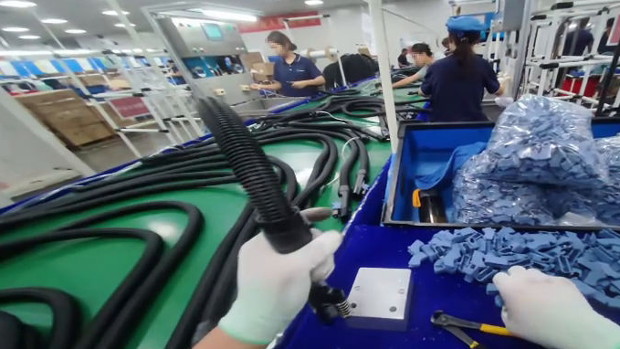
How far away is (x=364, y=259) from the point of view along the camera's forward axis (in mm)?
531

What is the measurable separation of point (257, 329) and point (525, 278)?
323 millimetres

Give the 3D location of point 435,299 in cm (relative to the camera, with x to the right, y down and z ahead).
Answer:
(19.0, 26.4, 39.5)

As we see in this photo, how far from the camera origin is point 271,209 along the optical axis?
288mm

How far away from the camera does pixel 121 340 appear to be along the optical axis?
0.597 m

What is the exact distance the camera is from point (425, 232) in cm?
56.8

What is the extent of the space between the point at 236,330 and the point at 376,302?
0.635 feet

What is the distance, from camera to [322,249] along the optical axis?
28.5cm

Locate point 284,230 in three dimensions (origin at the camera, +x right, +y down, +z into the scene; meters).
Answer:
(-0.022, 0.070, 0.286)

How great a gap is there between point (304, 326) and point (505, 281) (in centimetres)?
31.7

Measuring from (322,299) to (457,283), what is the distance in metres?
0.245

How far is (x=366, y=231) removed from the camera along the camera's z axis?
631 mm

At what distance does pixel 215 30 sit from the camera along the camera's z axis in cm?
313.4

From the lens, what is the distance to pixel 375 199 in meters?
0.818

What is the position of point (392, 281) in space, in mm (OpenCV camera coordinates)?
(121, 219, 407)

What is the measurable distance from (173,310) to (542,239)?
77.0 cm

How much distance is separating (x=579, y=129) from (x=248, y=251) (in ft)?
2.160

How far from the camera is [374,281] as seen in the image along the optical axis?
16.46 inches
